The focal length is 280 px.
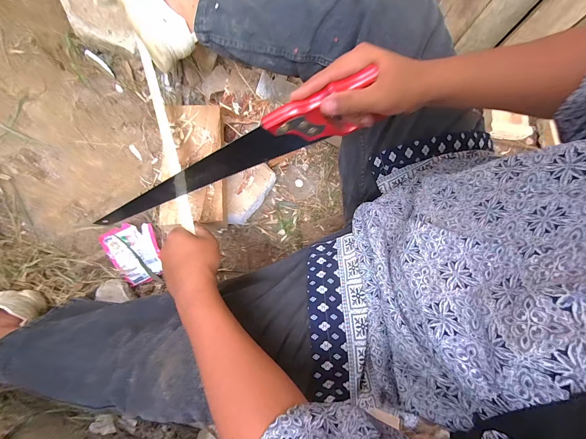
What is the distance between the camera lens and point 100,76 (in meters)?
0.711

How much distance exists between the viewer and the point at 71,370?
16.55 inches

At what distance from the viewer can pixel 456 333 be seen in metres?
0.232

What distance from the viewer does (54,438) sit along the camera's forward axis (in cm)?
50.6

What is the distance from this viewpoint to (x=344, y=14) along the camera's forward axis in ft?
1.366

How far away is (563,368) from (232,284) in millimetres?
388

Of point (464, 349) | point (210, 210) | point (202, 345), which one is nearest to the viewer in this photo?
point (464, 349)

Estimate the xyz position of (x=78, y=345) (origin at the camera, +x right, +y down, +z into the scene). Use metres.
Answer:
(-0.346, 0.204, 0.451)

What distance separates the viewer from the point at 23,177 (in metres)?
0.615

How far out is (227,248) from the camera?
2.193ft

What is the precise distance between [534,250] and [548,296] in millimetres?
57

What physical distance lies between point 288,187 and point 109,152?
43.1cm

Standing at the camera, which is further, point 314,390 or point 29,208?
point 29,208

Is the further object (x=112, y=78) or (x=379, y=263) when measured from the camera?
(x=112, y=78)

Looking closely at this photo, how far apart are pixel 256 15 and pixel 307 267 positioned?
416 mm

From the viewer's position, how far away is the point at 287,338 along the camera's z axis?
1.213 feet

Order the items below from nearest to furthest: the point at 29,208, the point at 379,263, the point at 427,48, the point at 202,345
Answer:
the point at 202,345
the point at 379,263
the point at 427,48
the point at 29,208

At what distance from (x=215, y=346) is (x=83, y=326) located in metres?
0.349

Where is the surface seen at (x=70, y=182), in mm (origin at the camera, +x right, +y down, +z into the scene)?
(-503, -83, 632)

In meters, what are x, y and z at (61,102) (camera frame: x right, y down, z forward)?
(-0.529, -0.268, 0.640)

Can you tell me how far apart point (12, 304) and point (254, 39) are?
0.670 meters

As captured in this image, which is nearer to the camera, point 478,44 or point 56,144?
point 56,144

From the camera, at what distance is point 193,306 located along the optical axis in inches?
12.43
